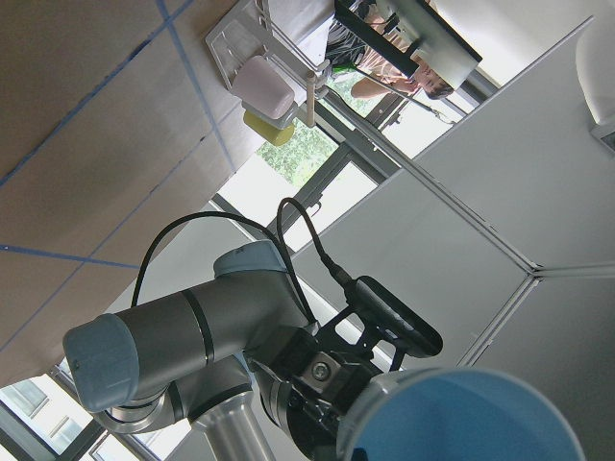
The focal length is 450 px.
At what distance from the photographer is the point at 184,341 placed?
40.8cm

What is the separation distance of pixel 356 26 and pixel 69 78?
0.85 meters

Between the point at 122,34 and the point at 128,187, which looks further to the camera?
the point at 128,187

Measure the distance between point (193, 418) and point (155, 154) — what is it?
1.634 feet

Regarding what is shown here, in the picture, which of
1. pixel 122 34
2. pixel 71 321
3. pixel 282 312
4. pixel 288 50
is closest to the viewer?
pixel 282 312

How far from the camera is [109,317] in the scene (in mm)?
399

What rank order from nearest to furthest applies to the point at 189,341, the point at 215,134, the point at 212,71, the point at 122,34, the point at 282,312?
the point at 189,341
the point at 282,312
the point at 122,34
the point at 212,71
the point at 215,134

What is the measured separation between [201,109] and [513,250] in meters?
1.03

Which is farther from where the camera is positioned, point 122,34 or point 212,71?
point 212,71

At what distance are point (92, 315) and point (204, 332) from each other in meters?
0.98

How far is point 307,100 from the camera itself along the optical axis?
778 mm

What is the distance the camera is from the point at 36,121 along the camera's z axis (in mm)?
537

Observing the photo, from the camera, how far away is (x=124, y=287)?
4.278 feet

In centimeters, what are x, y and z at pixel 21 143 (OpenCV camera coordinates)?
(-34.9, -10.9, 54.3)

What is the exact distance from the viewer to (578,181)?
2.43 meters

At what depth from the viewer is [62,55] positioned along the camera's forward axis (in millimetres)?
495

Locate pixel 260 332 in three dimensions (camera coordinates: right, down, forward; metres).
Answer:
(-0.048, 0.101, 0.455)

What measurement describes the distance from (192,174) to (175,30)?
1.628 feet

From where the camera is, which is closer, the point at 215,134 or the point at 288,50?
the point at 288,50

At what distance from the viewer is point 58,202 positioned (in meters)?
0.70

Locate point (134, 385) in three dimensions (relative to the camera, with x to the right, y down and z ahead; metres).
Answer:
(-0.152, 0.133, 0.389)

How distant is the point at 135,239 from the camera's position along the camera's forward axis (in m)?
1.10

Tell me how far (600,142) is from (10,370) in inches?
110.93
